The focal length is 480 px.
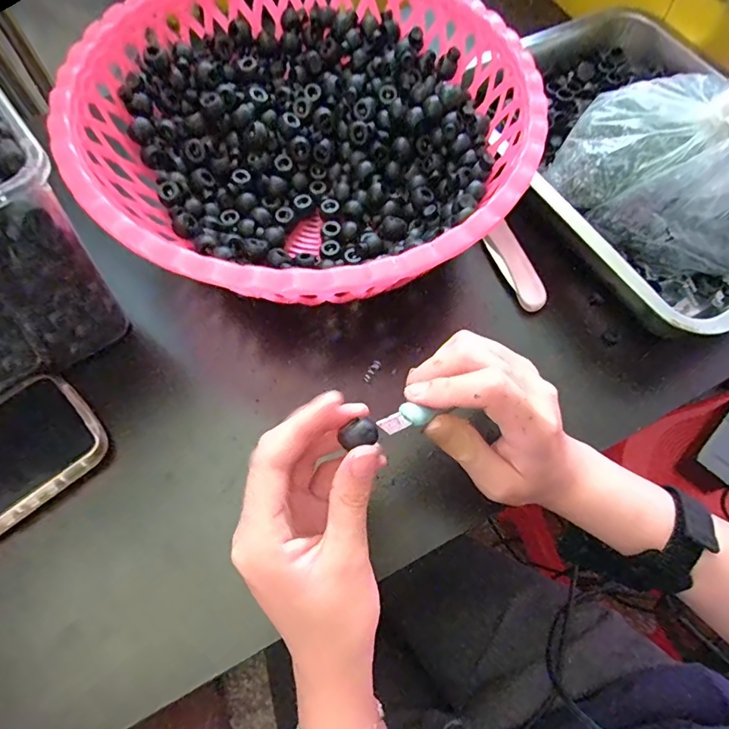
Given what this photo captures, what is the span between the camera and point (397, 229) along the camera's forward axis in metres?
0.358

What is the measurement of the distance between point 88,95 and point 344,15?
0.200 metres

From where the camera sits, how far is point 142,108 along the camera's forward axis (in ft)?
1.240

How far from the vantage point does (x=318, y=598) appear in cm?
20.5

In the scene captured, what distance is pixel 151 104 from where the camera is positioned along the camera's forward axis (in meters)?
0.380

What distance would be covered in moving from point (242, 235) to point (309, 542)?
0.242 metres

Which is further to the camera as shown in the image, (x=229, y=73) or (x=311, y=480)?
(x=229, y=73)

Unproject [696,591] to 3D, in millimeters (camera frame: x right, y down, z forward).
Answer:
(209, 143, 270)

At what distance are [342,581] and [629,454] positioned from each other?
0.548m

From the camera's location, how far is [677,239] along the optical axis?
1.127 feet

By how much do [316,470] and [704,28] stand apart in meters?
0.547

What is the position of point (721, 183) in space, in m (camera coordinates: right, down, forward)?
(0.267, -0.132, 0.349)

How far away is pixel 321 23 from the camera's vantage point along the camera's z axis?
42.1 centimetres

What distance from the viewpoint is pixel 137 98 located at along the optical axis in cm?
37.7

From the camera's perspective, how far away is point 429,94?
382 mm

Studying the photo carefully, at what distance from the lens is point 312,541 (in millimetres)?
216

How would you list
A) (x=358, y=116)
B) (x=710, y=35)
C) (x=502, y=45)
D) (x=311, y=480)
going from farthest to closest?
(x=710, y=35) > (x=358, y=116) > (x=502, y=45) > (x=311, y=480)

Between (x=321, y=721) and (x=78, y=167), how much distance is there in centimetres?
32.5

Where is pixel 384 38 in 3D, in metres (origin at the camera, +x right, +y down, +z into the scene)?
(0.019, -0.254, 0.405)

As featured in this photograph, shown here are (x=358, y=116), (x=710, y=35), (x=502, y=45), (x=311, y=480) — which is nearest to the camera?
(x=311, y=480)

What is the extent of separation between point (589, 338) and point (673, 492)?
127mm

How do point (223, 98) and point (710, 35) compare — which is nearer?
point (223, 98)

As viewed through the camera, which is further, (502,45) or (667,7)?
(667,7)
